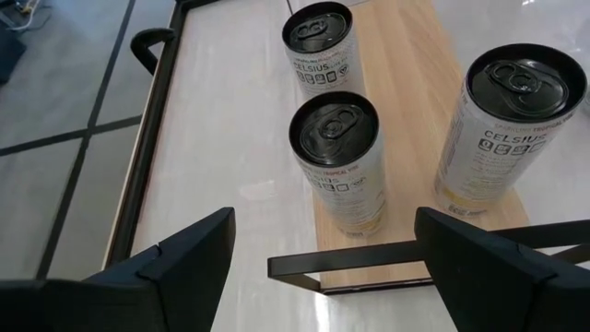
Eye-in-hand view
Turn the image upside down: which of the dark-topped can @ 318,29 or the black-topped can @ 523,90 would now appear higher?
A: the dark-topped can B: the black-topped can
B: the black-topped can
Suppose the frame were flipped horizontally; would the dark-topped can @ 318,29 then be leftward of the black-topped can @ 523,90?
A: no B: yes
A: no
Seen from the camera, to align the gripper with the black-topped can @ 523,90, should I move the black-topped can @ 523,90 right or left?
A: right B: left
B: left
